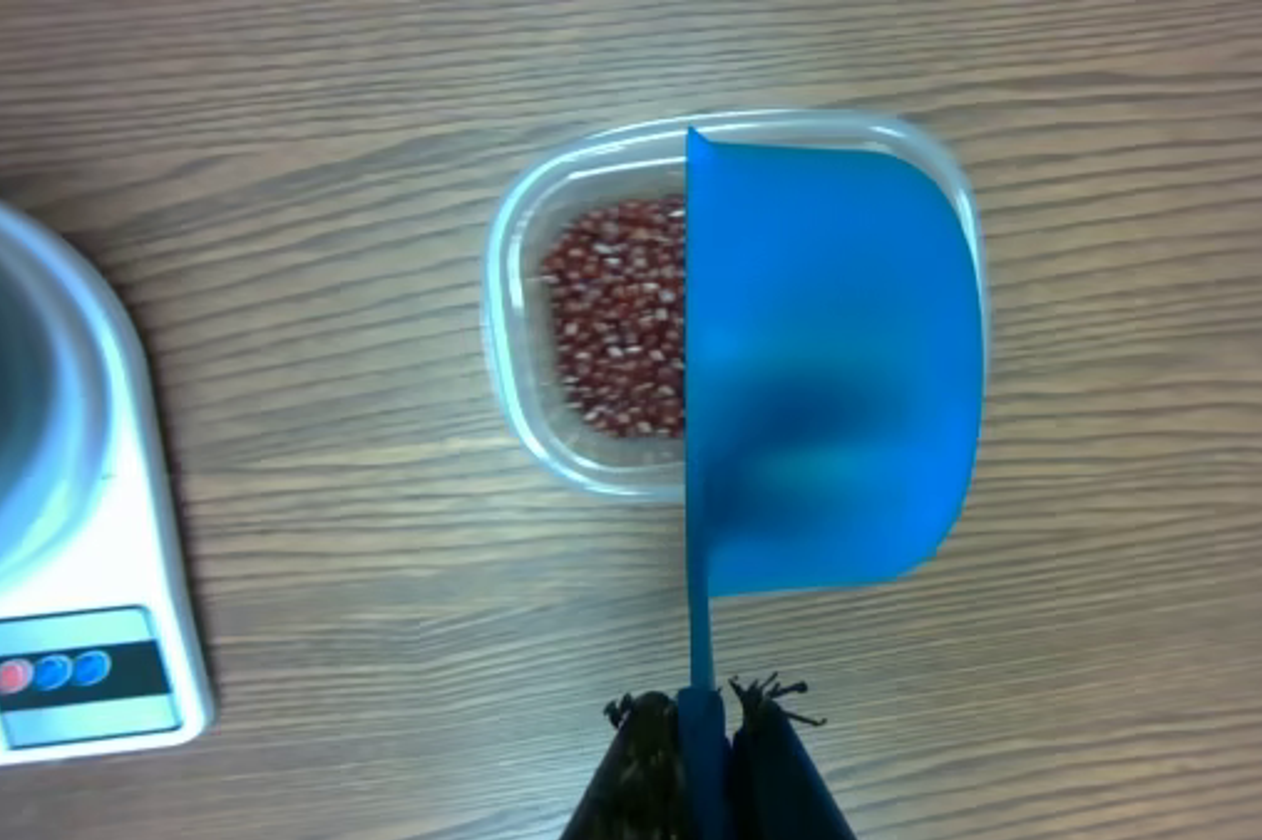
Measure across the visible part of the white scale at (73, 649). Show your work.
Real size ≈ 19.6 cm
Edge pixels: (78, 254), (78, 756)
Size in pixels = 756 − 254 = 502 px
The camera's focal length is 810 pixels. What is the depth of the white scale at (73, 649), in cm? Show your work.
Distance = focal length × real size ÷ size in pixels = 810 × 19.6 ÷ 502 = 31.6 cm
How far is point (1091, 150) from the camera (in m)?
0.331
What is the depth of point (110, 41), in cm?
29.8
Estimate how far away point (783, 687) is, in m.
0.351
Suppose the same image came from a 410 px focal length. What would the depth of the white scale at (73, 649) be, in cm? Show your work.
Distance = focal length × real size ÷ size in pixels = 410 × 19.6 ÷ 502 = 16.0 cm
